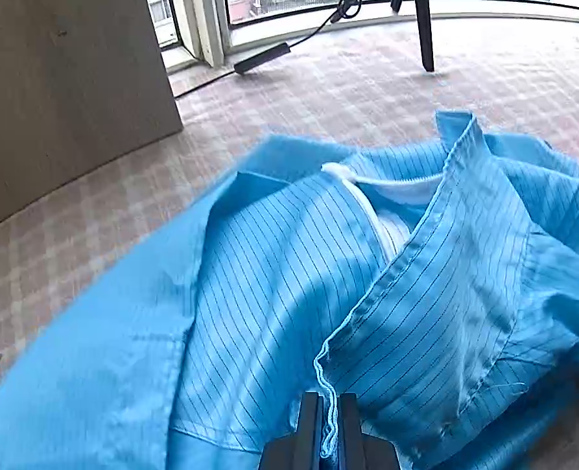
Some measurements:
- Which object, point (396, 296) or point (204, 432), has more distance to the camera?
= point (204, 432)
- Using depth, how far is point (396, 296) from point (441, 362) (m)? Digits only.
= 0.034
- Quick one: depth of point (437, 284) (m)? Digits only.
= 0.144
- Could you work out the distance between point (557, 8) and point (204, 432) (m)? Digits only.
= 0.978
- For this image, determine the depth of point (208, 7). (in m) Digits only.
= 0.422
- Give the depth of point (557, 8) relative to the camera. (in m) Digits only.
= 0.627
